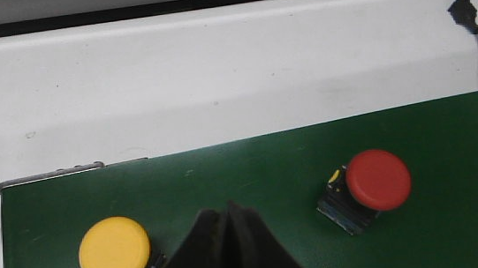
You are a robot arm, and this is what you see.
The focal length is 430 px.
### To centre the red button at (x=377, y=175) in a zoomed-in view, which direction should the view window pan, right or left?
right

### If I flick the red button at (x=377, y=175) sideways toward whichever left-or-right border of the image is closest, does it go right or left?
right

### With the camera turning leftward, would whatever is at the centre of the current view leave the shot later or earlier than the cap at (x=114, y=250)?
earlier

